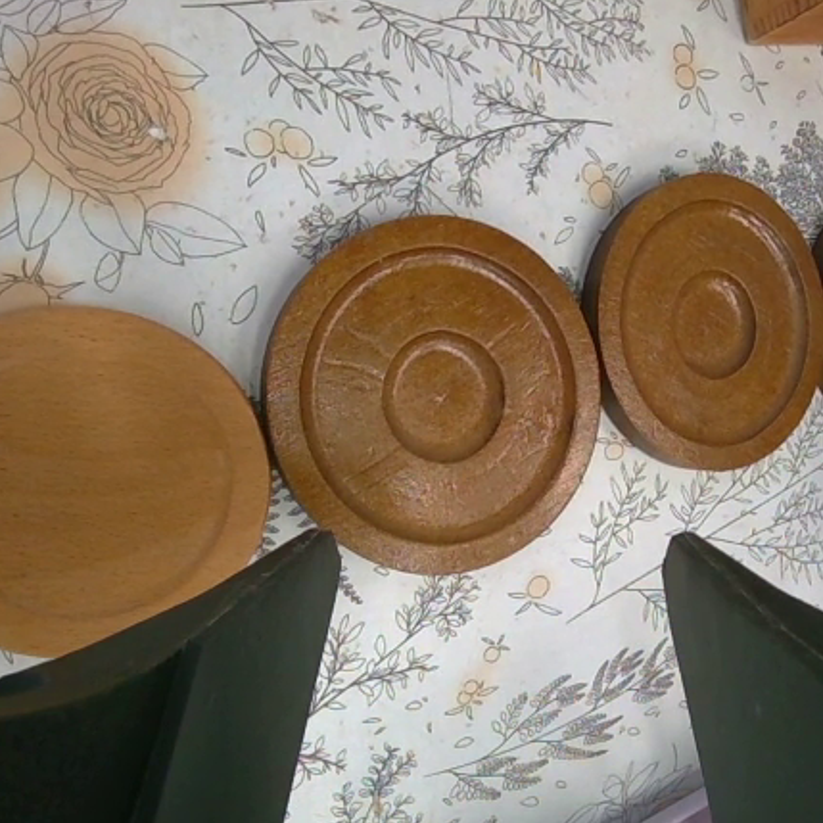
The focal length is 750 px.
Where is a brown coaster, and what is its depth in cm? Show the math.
Location: (432, 361)
Edge pixels: (431, 217), (431, 572)
Span in the image = 572 − 217 = 355 px
True span ≈ 10.7 cm
Distance from the camera = focal length × true span ÷ span in the image = 750 × 10.7 ÷ 355 = 22.6 cm
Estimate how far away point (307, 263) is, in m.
0.217
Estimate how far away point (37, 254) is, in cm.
18.6
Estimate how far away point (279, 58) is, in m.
0.210
